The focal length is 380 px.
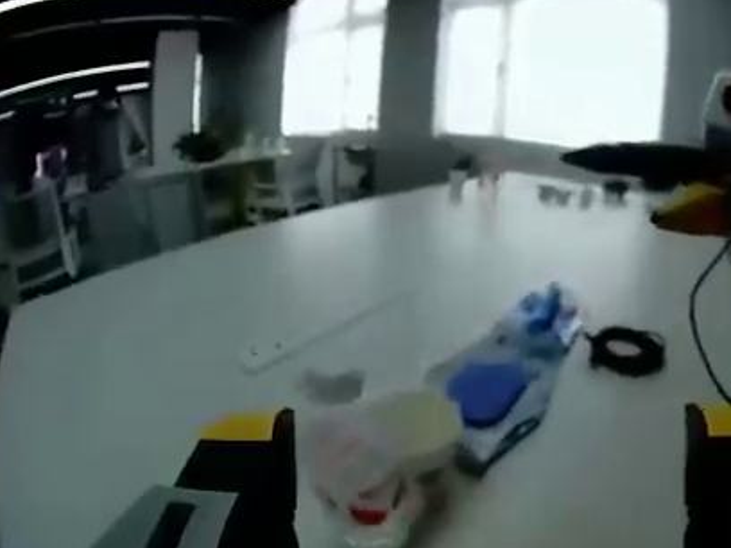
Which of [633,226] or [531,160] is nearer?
[633,226]

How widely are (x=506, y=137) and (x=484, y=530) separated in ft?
8.80

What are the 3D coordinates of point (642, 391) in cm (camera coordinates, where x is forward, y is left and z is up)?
(35.1, -31.8, -15.1)

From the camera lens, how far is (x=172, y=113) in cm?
463.6

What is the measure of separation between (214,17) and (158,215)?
4.59 metres

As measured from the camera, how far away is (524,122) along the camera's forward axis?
2.33 meters

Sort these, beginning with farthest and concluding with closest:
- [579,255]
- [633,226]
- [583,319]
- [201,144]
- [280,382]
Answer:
[201,144], [633,226], [579,255], [583,319], [280,382]

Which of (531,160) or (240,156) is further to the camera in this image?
(240,156)

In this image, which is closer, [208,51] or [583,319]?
[583,319]

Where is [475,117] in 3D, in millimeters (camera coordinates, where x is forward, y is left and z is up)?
(2616, -787, 1189)

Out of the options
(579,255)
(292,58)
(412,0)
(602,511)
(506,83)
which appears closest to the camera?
(602,511)

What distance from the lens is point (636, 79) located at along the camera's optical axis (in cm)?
164.9

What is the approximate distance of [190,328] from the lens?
56.6cm

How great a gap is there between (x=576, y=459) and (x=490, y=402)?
11.2 cm

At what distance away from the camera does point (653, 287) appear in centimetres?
59.1

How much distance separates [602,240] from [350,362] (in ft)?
2.56

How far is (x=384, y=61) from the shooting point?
3.06m

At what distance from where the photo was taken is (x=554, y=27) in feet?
6.32

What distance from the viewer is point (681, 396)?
1.054 feet

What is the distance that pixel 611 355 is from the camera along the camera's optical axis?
40.7cm

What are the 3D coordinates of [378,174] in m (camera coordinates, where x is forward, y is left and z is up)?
(3.465, -0.104, 0.914)

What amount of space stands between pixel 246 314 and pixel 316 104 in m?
3.80

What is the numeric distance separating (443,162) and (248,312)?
2.64m
